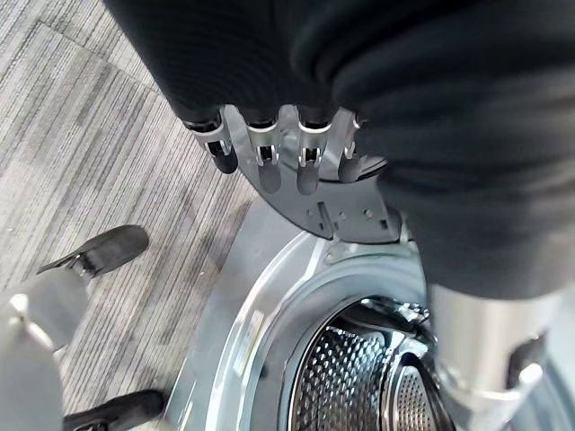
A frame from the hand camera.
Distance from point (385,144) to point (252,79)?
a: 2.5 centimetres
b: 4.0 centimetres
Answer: b
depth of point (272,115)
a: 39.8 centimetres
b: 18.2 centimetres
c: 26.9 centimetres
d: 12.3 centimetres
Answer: d
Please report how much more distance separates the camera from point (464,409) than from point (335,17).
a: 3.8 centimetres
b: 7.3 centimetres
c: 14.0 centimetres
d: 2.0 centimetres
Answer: a
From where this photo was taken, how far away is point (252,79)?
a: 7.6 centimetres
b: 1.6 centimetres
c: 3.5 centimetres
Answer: a
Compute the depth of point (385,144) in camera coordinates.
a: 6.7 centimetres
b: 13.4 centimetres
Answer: a
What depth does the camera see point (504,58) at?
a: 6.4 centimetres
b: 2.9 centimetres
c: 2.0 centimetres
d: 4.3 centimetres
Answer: d
